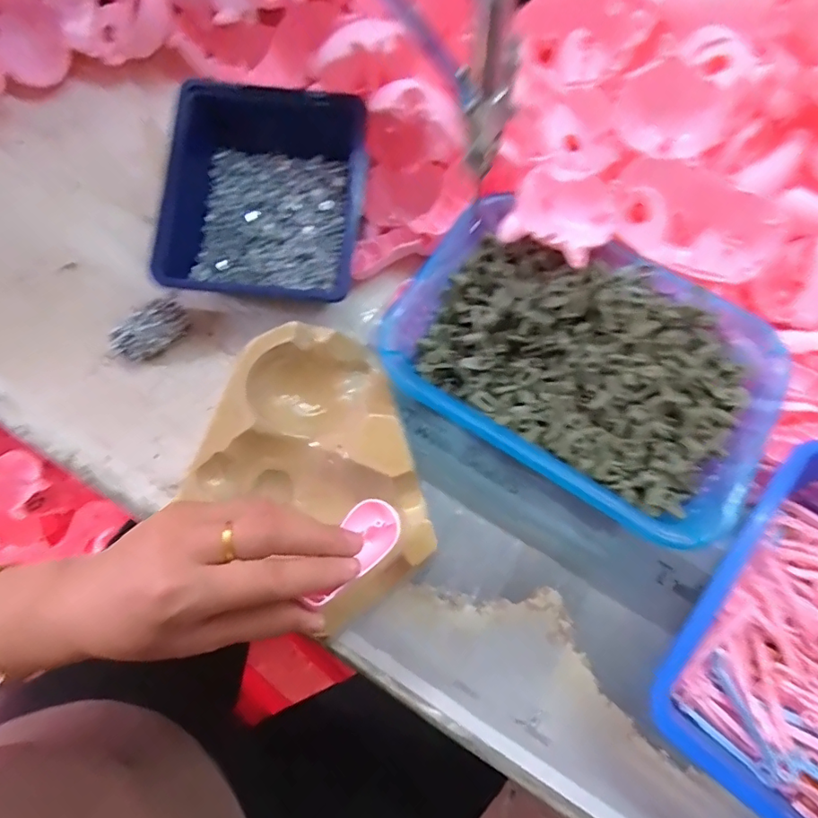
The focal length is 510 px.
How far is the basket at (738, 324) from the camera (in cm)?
37.7
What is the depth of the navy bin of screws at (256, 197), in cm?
40.0
